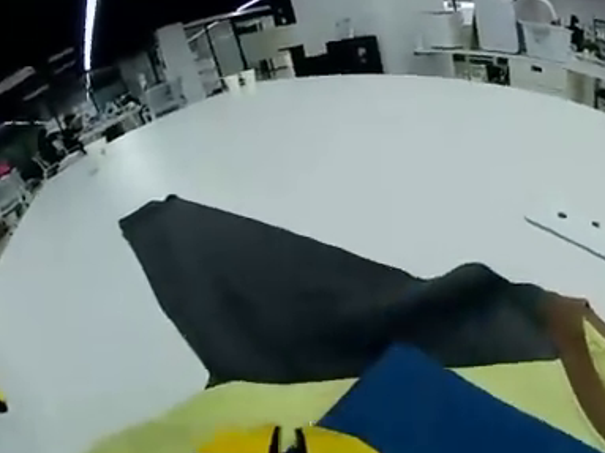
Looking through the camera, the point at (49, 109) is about 4.097 m away.
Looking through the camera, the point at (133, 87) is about 4.742 m away.
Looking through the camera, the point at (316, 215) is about 0.295 m away.
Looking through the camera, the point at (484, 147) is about 0.365 m away.
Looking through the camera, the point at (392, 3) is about 2.097 m away.
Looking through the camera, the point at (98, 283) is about 0.281 m away.
